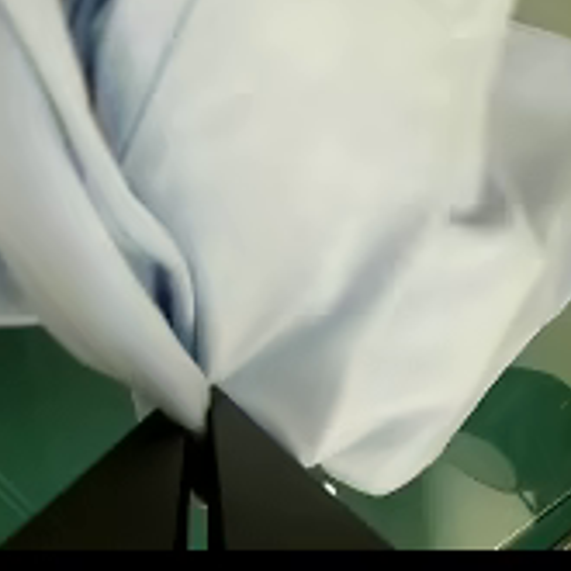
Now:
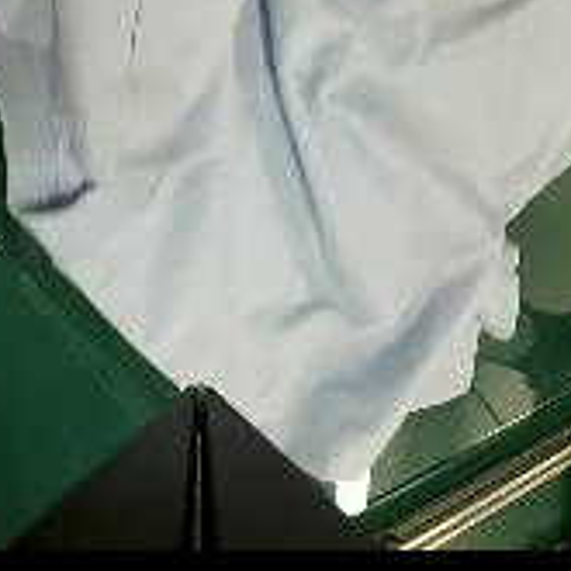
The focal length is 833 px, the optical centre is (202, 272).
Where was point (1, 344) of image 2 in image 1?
out of view
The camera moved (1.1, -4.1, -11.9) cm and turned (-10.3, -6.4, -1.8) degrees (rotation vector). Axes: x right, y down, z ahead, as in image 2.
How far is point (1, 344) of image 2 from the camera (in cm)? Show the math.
Same point in image 1: out of view, so can't triangulate
Depth ≈ 33.2 cm
